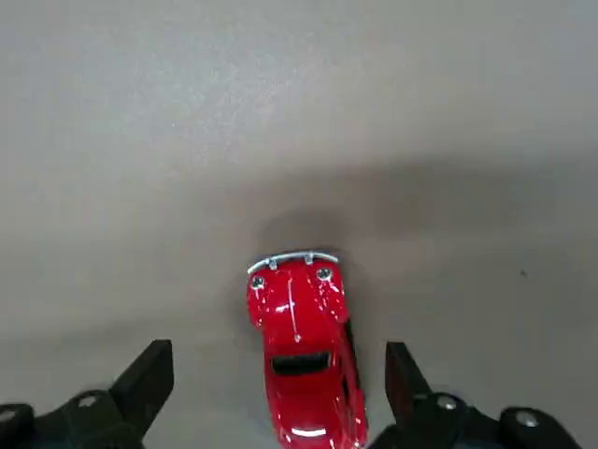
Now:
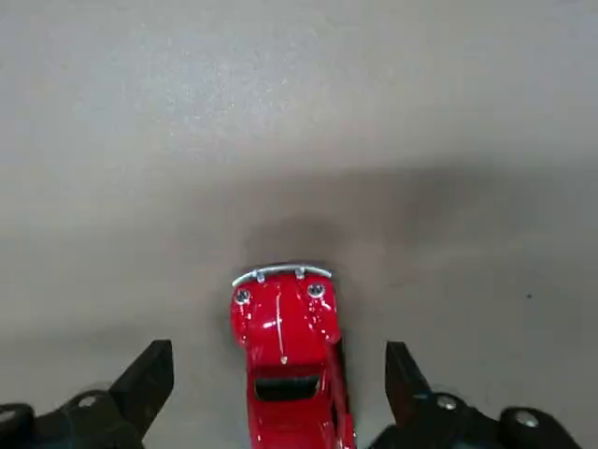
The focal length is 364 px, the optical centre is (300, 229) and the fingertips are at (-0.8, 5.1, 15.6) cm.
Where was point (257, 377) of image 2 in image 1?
[273, 355]
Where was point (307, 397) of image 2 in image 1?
[320, 371]
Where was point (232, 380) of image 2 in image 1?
[250, 362]
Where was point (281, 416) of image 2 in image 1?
[297, 390]
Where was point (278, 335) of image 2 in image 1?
[291, 317]
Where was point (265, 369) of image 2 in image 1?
[281, 347]
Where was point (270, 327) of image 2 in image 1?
[283, 310]
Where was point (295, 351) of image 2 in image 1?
[307, 332]
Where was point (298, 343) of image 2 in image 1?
[310, 324]
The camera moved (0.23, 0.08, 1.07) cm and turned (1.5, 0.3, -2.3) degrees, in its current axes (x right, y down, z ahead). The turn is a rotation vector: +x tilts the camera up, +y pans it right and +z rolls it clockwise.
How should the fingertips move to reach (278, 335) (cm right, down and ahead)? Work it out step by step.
In image 1: (291, 317)
Lens distortion: small
Without the rotation = (291, 317) rotated by (-1.5, -0.3, 2.3) degrees = (285, 327)
Disparity in y = 327 - 335 = -8 px, too small to triangulate
Depth ≈ 14.5 cm
Right of the camera = (x - centre x) * depth / focal length = (278 - 300) * 14.5 / 364 = -0.9 cm
Down from the camera = (y - centre y) * depth / focal length = (335 - 229) * 14.5 / 364 = 4.2 cm
From the fingertips = (right, down, depth) - fingertips = (-0.9, 4.2, 14.5) - (-0.8, 5.1, 15.6) = (-0.1, -0.9, -1.1) cm
Between the fingers? yes
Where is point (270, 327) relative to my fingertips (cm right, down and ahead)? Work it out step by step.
In image 1: (283, 310)
Lens distortion: small
Without the rotation = (283, 310) rotated by (-1.5, -0.3, 2.3) degrees = (278, 319)
Disparity in x = 278 - 270 = 8 px, too small to triangulate
Depth ≈ 14.5 cm
Right of the camera = (x - centre x) * depth / focal length = (270 - 300) * 14.5 / 364 = -1.2 cm
Down from the camera = (y - centre y) * depth / focal length = (327 - 229) * 14.5 / 364 = 3.9 cm
From the fingertips = (right, down, depth) - fingertips = (-1.2, 3.9, 14.5) - (-0.8, 5.1, 15.6) = (-0.4, -1.2, -1.1) cm
Between the fingers? maybe
